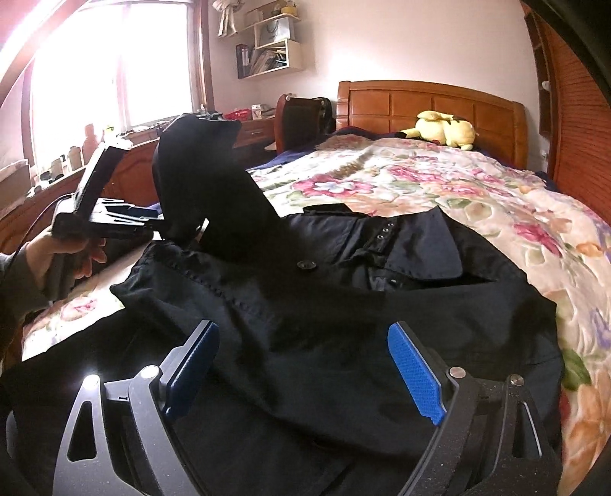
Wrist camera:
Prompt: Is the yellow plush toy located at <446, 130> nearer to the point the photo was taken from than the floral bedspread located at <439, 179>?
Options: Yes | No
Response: No

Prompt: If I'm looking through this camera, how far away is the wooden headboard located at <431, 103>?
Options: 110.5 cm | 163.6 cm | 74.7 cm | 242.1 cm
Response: 110.5 cm

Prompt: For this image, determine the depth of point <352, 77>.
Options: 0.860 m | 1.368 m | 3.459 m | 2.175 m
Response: 1.368 m

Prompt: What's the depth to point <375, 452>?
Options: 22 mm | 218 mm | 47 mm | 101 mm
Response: 101 mm

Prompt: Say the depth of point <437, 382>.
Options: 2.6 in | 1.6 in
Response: 2.6 in

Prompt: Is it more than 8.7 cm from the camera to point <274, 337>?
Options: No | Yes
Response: Yes

